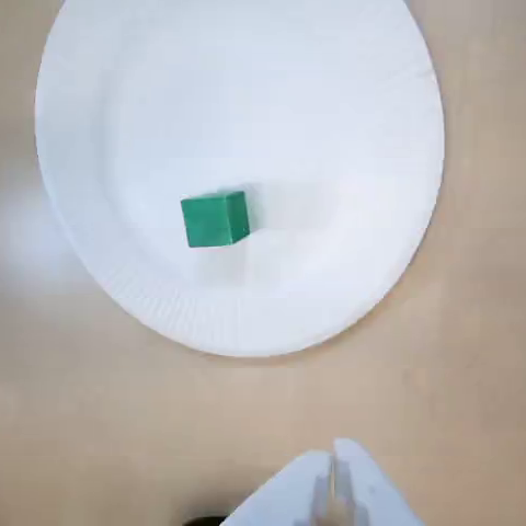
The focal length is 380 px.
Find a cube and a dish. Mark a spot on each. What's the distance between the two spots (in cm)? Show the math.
Cube: at (215, 220), depth ≈ 17.4 cm
Dish: at (335, 132), depth ≈ 16.3 cm
Difference across the image ≈ 6.3 cm
Depth difference = 17.4 − 16.3 = 1.1 cm
Straight-line distance = √(difference across the image² + depth difference²) = √(6.3² + 1.1²) = 6.4 cm
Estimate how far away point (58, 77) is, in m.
0.186
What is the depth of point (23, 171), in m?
0.213
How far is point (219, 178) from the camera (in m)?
0.183
